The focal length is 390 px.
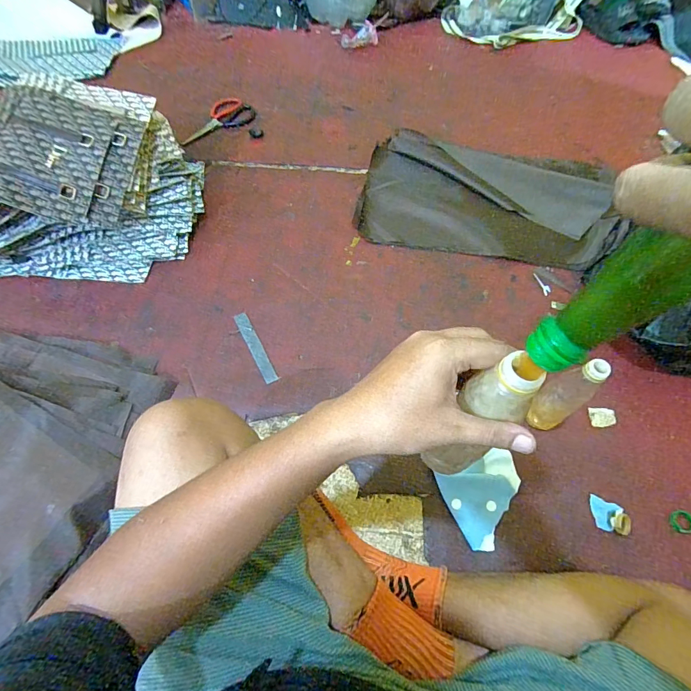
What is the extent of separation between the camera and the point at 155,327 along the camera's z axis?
2.524ft

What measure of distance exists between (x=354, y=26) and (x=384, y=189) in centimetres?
87.2

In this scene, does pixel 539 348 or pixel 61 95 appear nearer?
pixel 539 348

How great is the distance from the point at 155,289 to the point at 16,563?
508mm

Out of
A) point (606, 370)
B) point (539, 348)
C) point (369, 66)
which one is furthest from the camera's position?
point (369, 66)

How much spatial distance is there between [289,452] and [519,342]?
591 mm

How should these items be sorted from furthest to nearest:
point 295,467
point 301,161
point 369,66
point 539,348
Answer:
point 369,66, point 301,161, point 295,467, point 539,348

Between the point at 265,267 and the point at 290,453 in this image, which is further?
the point at 265,267

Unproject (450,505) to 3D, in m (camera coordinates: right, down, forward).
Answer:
(0.161, 0.246, 0.605)

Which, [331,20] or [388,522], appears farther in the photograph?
[331,20]

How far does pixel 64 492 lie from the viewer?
0.58m

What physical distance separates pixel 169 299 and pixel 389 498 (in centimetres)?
58.0

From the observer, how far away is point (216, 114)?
1100mm

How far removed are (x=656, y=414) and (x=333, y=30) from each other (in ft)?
5.12

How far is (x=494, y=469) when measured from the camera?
63.1 cm

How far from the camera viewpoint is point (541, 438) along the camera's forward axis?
2.238 ft

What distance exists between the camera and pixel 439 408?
265 millimetres

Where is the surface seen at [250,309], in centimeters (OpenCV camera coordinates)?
(-19.1, -7.1, 78.8)

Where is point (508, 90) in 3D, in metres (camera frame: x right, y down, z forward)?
(0.464, -0.727, 1.120)

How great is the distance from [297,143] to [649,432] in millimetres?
1051

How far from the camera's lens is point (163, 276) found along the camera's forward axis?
0.84 m

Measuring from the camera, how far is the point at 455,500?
0.61m

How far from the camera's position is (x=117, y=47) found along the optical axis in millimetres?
1324
